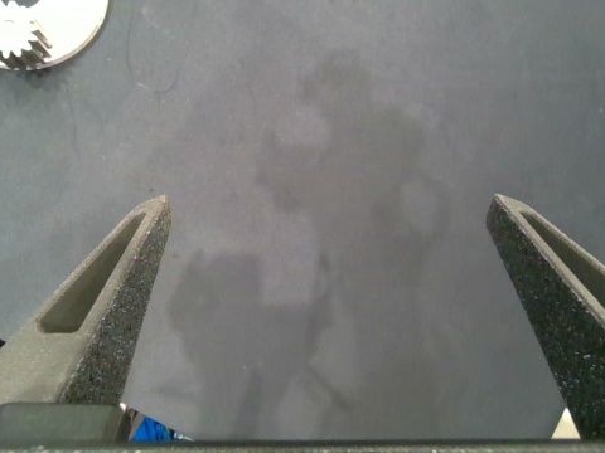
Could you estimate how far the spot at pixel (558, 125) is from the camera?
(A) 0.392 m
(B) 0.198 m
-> A
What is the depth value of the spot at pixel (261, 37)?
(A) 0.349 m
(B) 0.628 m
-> A
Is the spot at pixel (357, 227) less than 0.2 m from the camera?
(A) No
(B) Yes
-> A
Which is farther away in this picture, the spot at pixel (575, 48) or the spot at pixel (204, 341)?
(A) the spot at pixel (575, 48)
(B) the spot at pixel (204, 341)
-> A
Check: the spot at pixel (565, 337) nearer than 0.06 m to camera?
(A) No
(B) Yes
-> A
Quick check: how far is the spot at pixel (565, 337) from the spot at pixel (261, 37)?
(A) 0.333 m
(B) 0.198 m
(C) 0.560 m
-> A
